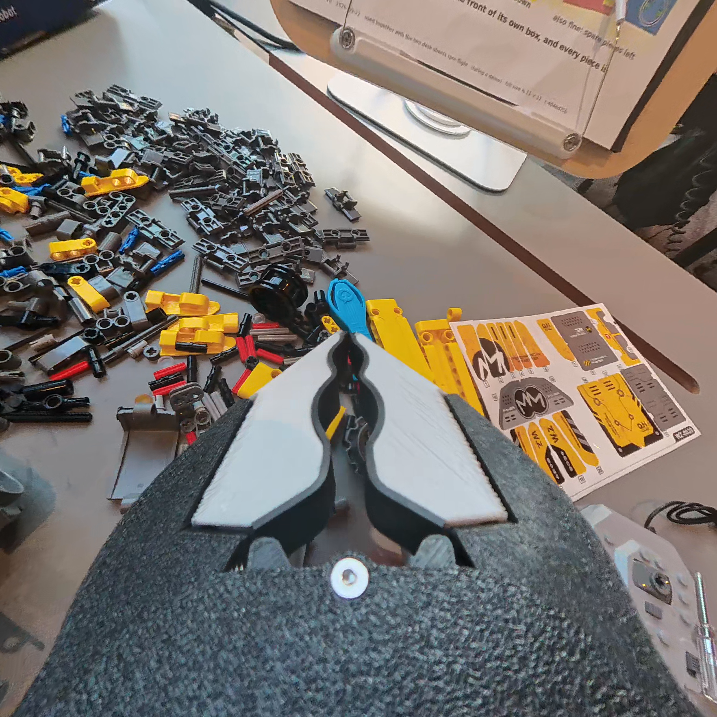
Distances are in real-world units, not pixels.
[request] Calculate the distance from the spot at (282,42) to the spot at (83,190). No need to be exact.
[reply] Roughly 31cm in a straight line.
[request] distance camera the spot at (551,447)
No need to be exact.
[reply] 21cm or so.
[request] How far away from the viewer does the spot at (83,190) sit? No need to be exact.
[reply] 21cm, roughly.
[request] Tell me the distance from the camera to the spot at (503,412). No need to be exact.
[reply] Somewhere near 21cm.
[request] How far back from the lens is the spot at (617,308)? No need to be exact.
[reply] Close to 31cm.
[request] At what distance from the camera does the spot at (282,42) appear? No need to be exact.
[reply] Depth: 38cm.
[request] How much distance separates the camera from the spot at (259,528)? No need to be exact.
[reply] Roughly 6cm from the viewpoint.
[request] Is the gap between the camera and the spot at (585,45) smaller than 40cm? (Y/N)
[reply] Y
